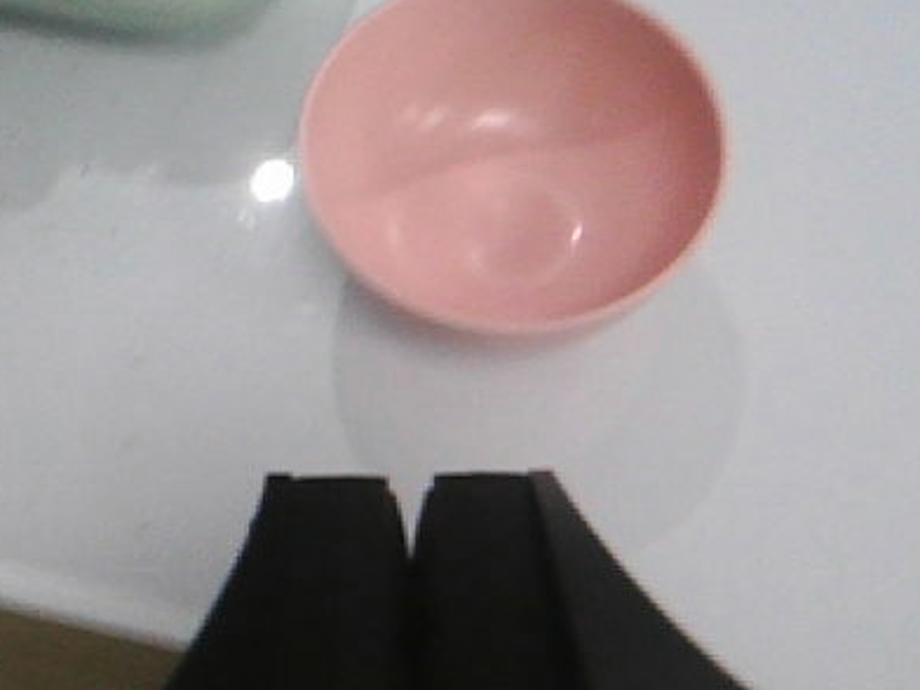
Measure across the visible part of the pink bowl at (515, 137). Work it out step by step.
True span ≈ 13.5 cm
Opposite edges: (301, 152), (724, 152)
Span in pixels = 724 − 301 = 423 px
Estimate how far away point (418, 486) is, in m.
0.37
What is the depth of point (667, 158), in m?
0.41
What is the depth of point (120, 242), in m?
0.41
